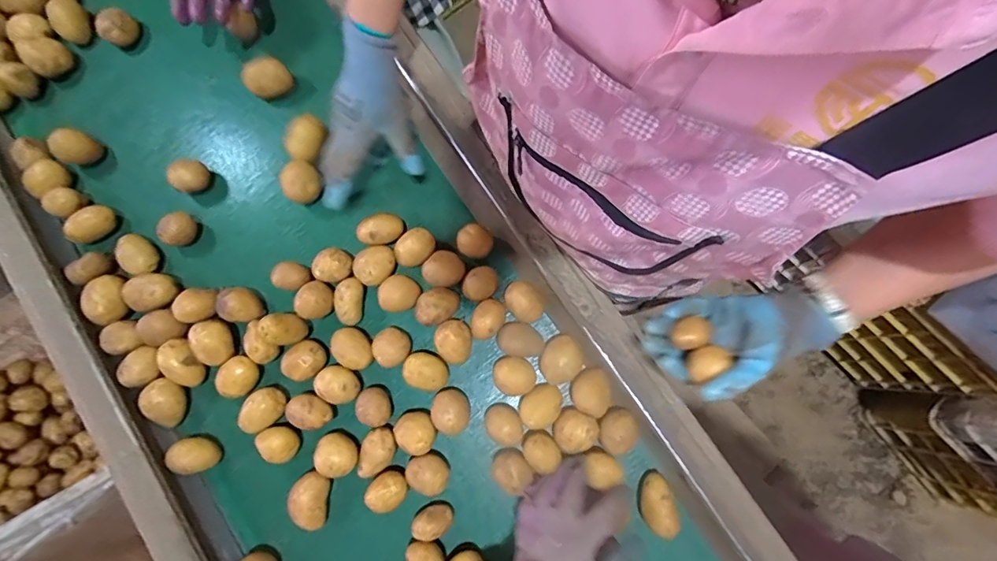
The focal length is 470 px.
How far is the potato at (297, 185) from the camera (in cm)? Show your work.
Endpoints: (300, 160), (300, 204)
Real size ≈ 5.7 cm
Size in the image = 204 - 160 = 44 px
Distance from the camera = focal length * real size / size in the image = 470 * 5.7 / 44 = 60.9 cm
